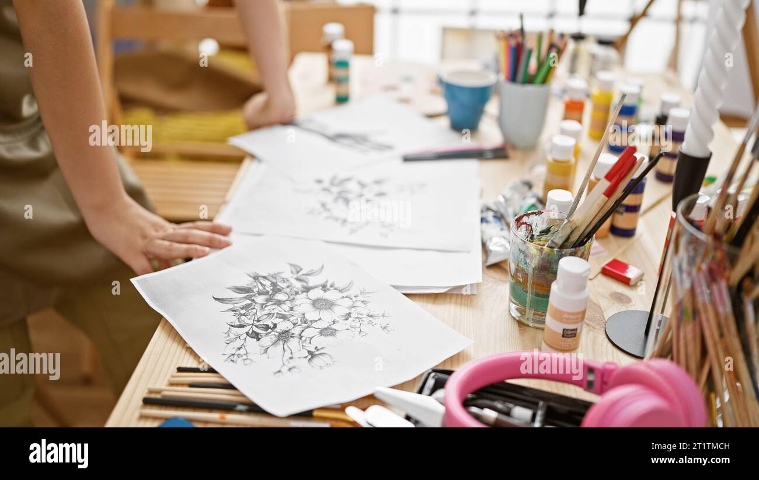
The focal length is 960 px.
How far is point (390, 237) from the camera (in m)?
1.018
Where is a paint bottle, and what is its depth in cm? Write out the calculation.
Pixel: (567, 304)
Opposite edges: (559, 349), (575, 256)
Size in the image = √((575 - 559)² + (349 - 256)²) = 94 px
Physical size ≈ 7.8 cm
Distance from the camera = focal length · physical size / size in the image = 960 · 7.8 / 94 = 79.7 cm
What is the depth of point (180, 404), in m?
0.765
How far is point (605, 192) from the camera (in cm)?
80.4
